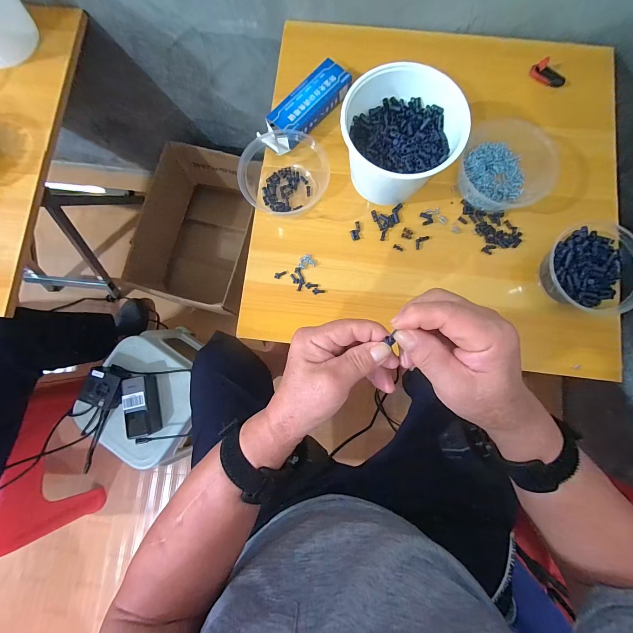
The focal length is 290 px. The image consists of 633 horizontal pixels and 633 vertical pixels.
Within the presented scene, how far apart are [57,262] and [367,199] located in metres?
1.106

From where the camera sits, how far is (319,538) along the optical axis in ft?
0.984

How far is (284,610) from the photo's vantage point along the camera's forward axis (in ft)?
0.755

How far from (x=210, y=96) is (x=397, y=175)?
605 mm

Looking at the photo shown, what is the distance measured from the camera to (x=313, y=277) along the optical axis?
47.5cm

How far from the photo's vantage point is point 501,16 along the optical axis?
19.85 inches

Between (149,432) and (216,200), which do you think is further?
(216,200)

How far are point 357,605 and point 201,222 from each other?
3.330 ft

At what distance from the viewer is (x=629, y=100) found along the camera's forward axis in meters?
0.609

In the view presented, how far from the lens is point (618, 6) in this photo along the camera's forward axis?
1.574 ft

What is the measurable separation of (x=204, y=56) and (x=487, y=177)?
62.9 centimetres

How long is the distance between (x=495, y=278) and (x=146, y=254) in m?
0.899

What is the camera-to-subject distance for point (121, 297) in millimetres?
1019

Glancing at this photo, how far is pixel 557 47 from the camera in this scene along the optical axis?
0.485m

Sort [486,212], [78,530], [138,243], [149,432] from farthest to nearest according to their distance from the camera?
[78,530] → [138,243] → [149,432] → [486,212]

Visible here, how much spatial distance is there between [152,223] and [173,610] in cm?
88.8

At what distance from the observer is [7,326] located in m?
0.582

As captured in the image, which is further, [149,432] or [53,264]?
[53,264]

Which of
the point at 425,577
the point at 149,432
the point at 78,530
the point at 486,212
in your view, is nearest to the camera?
the point at 425,577

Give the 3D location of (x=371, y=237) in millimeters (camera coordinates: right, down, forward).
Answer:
(89, -129, 477)

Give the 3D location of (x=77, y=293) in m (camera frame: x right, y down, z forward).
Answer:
(-0.870, -0.082, 1.063)

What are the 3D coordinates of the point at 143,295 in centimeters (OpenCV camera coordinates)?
(-60.1, -7.2, 101.2)

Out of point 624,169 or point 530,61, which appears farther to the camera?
point 624,169
